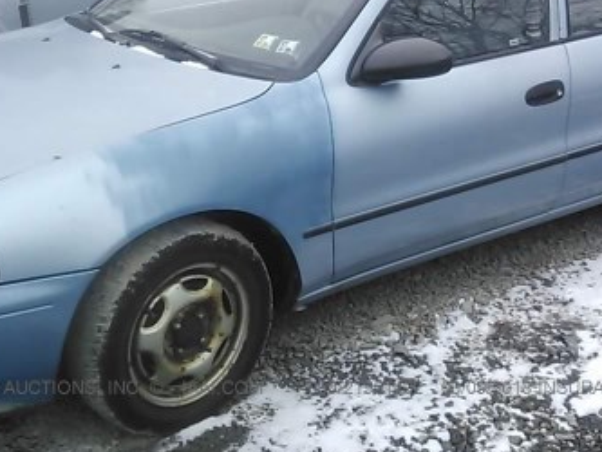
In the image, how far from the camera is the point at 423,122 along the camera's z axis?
322 cm

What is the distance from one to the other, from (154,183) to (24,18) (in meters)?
2.97

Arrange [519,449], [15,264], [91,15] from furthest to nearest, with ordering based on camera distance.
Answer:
[91,15] → [519,449] → [15,264]

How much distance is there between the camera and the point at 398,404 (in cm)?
309

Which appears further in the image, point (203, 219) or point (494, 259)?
point (494, 259)

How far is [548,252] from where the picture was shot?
428cm

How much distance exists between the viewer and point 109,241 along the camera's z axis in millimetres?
2560

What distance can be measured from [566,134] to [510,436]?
4.43ft

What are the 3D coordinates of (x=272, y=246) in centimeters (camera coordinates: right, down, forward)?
(-10, 7, 306)

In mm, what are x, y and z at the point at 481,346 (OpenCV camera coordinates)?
(669, 443, 3455)

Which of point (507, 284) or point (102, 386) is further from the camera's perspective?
point (507, 284)

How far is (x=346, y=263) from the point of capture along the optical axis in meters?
3.21

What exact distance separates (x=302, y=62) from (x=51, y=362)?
126 cm

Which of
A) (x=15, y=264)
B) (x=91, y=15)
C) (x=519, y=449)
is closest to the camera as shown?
(x=15, y=264)

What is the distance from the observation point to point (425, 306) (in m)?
3.73

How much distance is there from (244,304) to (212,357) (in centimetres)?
19

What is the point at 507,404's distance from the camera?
312cm

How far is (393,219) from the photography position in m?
3.26

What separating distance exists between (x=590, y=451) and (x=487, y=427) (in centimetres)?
32

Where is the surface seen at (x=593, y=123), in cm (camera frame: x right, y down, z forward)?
(121, -42, 382)

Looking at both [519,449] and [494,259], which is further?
[494,259]

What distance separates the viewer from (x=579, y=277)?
4032 millimetres

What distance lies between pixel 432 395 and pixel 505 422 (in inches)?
10.1
